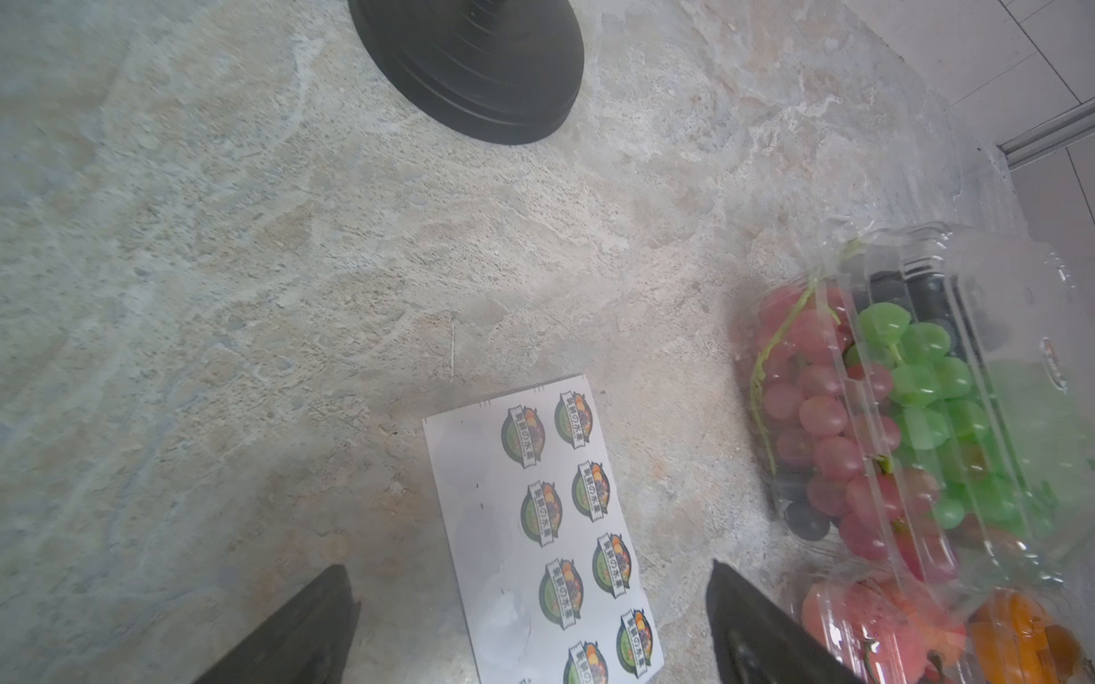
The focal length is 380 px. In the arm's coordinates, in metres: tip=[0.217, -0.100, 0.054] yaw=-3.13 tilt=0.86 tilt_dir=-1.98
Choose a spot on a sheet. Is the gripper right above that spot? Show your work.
Sheet: pixel (534, 520)
Going straight down, the gripper lands at: (475, 547)
Gap right in the image: about 0.022 m
Gap up in the image: about 0.008 m
Image right, in the arm's axes = (cos(yaw), sin(yaw)) = (cos(-3.13), sin(-3.13)) = (-1.000, -0.012)
Image up, in the arm's axes = (-sin(yaw), cos(yaw)) = (0.012, -1.000)
Move = gap right * image right + gap up * image up = 0.022 * (-1.000, -0.012) + 0.008 * (0.012, -1.000) = (-0.022, -0.008) m
New position = tip + move = (0.217, -0.100) + (-0.022, -0.008) = (0.195, -0.108) m
Length of the move = sqrt((-0.022)^2 + (-0.008)^2) = 0.023 m
Lined up (within 0.02 m)? 0.023 >= 0.02, so no
